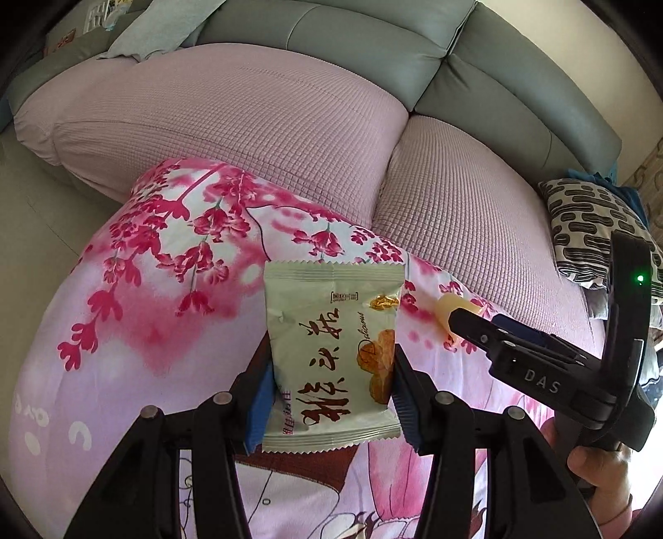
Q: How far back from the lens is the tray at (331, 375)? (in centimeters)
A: No tray in view
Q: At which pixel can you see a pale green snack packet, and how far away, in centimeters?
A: (333, 353), 10.1 centimeters
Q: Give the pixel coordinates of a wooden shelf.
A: Not in the image
